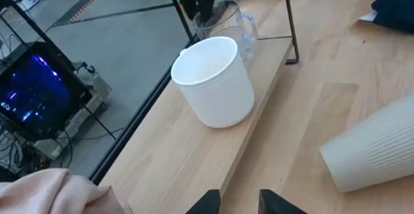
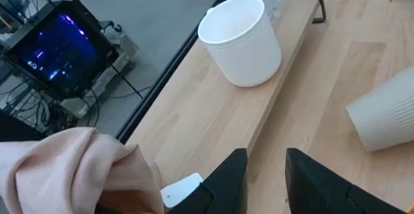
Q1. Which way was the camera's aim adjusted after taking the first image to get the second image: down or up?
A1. down

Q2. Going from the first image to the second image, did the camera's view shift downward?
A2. yes

